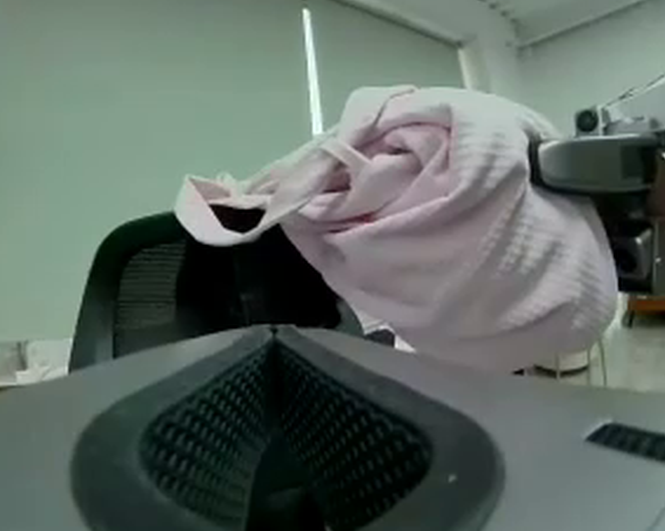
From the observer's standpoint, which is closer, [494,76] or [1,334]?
[1,334]

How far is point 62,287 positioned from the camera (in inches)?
45.57

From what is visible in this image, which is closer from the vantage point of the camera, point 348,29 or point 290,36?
point 290,36

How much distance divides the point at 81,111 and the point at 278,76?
1030mm

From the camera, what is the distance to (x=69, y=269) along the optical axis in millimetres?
1166

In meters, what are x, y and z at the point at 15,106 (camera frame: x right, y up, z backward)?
(-1.212, 0.530, -0.930)

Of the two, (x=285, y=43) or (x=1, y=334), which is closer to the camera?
(x=1, y=334)

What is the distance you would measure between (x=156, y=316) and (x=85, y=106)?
130.1cm

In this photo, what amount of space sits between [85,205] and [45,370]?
648mm

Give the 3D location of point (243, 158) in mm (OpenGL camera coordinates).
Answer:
(-423, 499, -1599)

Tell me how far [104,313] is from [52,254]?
115.2cm

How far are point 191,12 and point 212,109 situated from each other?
0.526 meters

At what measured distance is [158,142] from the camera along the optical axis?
4.362ft

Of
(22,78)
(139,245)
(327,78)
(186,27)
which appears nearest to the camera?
(139,245)

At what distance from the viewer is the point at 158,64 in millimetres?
1274

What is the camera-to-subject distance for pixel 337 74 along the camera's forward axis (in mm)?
1930

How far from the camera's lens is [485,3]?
2668mm

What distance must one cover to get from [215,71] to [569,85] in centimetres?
350.7

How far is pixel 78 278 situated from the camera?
1.194 meters

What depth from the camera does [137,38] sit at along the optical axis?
1.189 m

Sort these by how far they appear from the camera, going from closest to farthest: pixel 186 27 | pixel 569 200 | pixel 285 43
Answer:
pixel 569 200 < pixel 186 27 < pixel 285 43

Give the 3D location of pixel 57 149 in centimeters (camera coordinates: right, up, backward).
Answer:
(-106.2, 39.2, -107.0)

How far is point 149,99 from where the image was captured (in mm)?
1274
